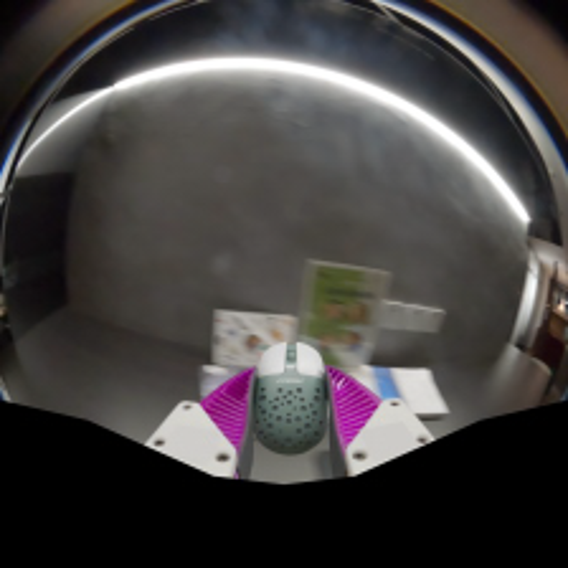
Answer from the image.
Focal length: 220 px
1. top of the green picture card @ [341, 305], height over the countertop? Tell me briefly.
Its top is 31 centimeters up.
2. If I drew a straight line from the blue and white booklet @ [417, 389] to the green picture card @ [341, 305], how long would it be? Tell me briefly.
Approximately 36 centimeters.
